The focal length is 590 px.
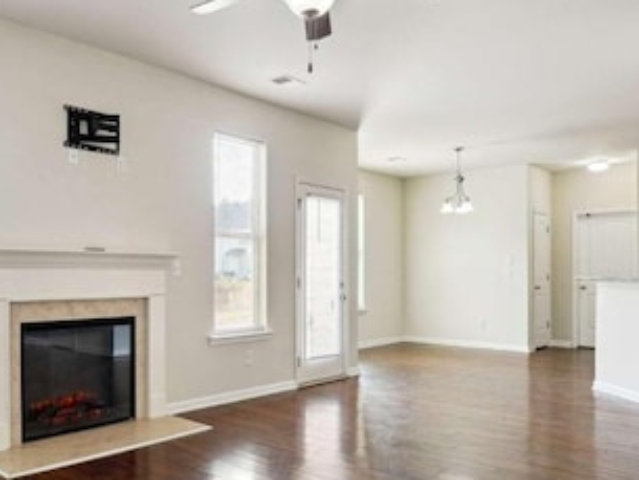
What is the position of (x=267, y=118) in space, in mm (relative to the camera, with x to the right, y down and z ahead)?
(-561, -1192, 5913)

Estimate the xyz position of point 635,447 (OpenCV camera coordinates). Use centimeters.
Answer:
(209, 143, 440)

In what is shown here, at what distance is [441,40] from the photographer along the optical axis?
4615mm

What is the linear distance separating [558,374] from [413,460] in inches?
168

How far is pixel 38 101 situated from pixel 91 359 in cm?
193

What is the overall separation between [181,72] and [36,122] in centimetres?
146

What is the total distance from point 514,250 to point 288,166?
15.8 feet

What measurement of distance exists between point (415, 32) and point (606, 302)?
3832mm

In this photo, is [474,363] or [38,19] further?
[474,363]

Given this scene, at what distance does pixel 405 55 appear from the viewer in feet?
15.9

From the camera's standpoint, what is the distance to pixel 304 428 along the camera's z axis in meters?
4.51

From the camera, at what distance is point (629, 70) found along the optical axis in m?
5.57

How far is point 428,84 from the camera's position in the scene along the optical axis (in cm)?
563

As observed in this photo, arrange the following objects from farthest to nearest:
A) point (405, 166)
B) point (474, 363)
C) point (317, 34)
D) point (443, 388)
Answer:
point (405, 166)
point (474, 363)
point (443, 388)
point (317, 34)

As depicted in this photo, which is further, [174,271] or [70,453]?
[174,271]

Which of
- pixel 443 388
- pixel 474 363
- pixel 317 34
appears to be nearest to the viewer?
pixel 317 34

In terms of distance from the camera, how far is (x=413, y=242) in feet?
35.2

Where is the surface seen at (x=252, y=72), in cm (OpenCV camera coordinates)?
(-60, -140, 502)

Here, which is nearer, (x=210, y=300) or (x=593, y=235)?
(x=210, y=300)

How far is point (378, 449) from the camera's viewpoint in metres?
4.04

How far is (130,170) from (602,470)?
3.76m

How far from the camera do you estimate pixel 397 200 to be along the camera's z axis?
424 inches

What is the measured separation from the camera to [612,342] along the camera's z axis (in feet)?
21.4
